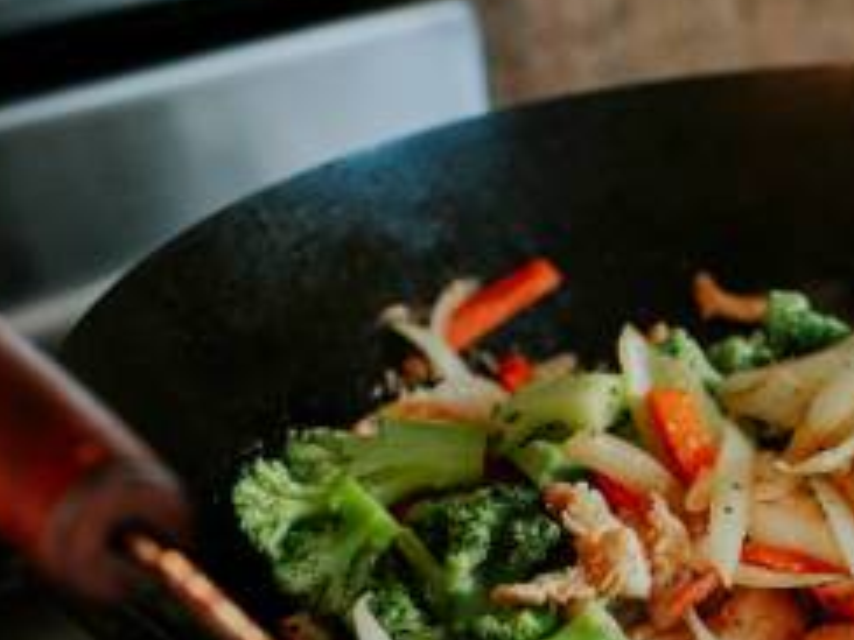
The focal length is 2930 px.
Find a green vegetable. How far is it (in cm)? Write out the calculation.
Position in the image: (393, 456)
Endpoints: (285, 456), (481, 456)
Apparent span = 481 − 285 = 196 px
True span ≈ 4.1 cm
Distance from the camera = focal length × true span / apparent span = 2930 × 4.1 / 196 = 61.3 cm
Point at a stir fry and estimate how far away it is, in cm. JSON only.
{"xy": [852, 543], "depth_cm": 60.4}
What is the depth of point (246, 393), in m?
0.63
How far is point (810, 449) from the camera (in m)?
0.62
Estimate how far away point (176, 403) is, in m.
0.60
